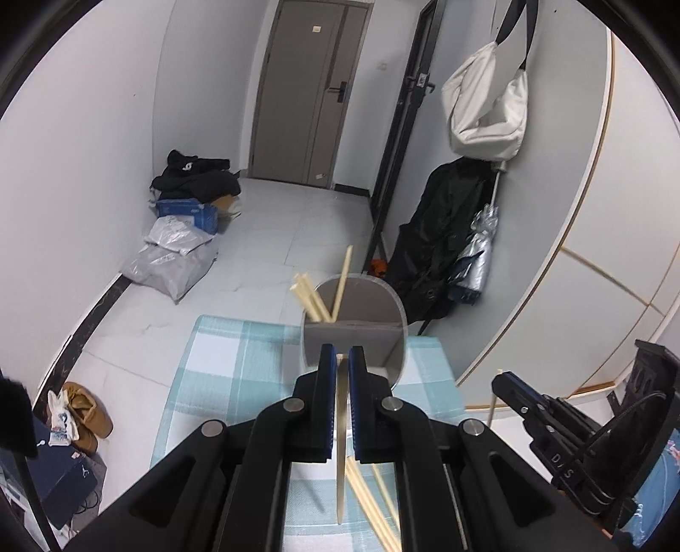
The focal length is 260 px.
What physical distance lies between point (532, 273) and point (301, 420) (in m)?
0.497

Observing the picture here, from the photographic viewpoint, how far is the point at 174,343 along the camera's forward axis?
810mm

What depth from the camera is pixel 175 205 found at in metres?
1.062

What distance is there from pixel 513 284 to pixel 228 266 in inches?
47.49

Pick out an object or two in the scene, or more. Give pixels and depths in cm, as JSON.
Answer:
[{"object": "closed door", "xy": [306, 94], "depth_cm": 191.0}, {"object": "grey utensil holder", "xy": [374, 340], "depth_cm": 28.2}]

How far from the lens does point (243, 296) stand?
1089 millimetres

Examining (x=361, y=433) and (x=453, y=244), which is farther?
(x=453, y=244)

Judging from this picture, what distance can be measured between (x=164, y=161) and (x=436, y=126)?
4.438 feet

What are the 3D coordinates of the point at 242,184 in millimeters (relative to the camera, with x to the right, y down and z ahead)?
(-925, -1000, 2223)

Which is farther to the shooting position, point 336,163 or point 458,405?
point 336,163

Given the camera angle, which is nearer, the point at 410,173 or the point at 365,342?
the point at 365,342

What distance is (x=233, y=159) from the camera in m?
2.091

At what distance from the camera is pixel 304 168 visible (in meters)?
2.389

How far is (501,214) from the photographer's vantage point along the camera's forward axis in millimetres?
500

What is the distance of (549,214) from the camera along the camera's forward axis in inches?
13.74

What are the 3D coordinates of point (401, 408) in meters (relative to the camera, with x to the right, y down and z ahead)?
(0.019, 0.037, 0.074)

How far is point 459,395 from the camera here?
1.271ft

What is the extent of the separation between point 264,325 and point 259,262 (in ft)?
3.090
